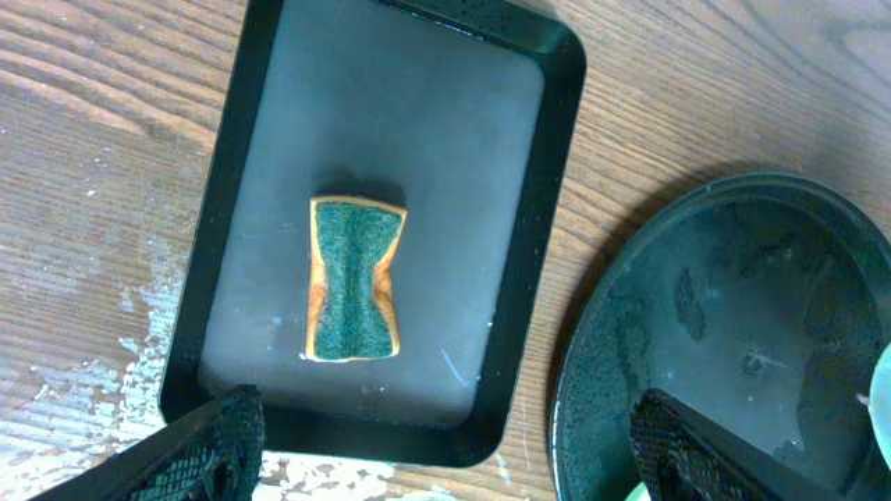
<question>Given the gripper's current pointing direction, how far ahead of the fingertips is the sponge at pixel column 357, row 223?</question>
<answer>16.0 cm</answer>
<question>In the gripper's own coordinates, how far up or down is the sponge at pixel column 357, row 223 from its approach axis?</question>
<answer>2.4 cm down</answer>
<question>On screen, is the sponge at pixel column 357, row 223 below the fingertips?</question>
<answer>no</answer>
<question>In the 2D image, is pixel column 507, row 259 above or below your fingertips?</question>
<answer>above</answer>
